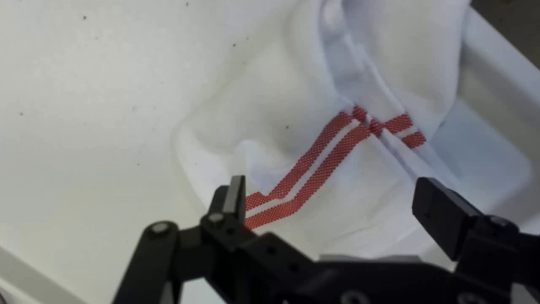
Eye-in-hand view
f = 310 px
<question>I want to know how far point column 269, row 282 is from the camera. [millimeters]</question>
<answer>86 mm</answer>
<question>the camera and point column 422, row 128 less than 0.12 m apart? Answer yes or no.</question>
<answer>no</answer>
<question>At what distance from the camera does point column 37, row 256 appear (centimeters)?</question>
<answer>33.2 cm</answer>
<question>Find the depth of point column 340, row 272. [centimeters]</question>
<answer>8.4 cm</answer>
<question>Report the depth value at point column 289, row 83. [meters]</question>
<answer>0.210 m</answer>
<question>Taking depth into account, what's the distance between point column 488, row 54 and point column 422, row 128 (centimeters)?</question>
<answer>5.4 cm</answer>
